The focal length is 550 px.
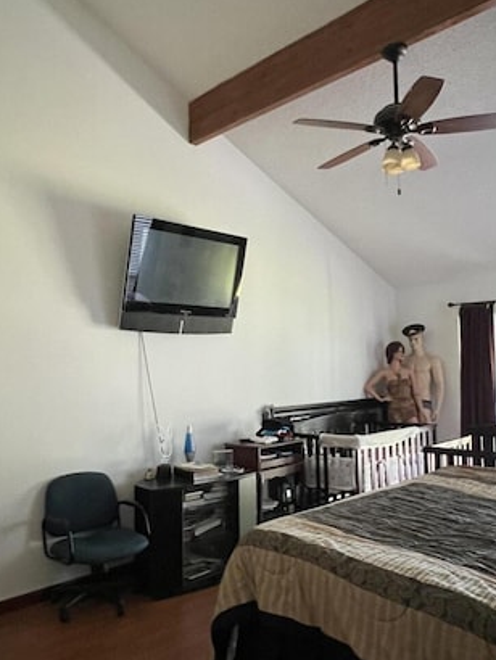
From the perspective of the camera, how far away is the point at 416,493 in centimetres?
278

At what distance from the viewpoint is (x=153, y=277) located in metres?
3.72

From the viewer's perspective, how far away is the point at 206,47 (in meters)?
3.75

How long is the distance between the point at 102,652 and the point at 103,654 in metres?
0.02

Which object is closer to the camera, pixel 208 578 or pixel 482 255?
pixel 208 578

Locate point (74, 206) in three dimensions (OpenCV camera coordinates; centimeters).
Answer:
(-111, -79, 363)

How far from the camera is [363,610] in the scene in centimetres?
177

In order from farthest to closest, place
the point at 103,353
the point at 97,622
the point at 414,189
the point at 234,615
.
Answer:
the point at 414,189 → the point at 103,353 → the point at 97,622 → the point at 234,615

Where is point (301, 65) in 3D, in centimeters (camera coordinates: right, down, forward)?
(34, -165, 349)

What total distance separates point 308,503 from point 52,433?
2.21 metres

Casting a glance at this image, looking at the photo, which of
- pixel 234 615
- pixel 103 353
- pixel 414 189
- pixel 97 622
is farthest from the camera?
pixel 414 189

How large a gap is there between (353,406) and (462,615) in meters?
4.09

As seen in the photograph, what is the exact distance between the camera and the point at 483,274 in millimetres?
5532

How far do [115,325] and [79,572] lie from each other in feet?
5.25

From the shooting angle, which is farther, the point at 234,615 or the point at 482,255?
the point at 482,255

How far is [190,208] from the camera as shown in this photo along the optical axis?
168 inches

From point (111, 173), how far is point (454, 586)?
324cm

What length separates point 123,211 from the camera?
3870 millimetres

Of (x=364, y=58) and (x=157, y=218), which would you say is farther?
(x=157, y=218)

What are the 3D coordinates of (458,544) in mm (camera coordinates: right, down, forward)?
(801, 821, 2046)

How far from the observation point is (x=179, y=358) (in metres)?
4.12

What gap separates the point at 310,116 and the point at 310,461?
2.72 m

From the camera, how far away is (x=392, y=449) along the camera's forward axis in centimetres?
453
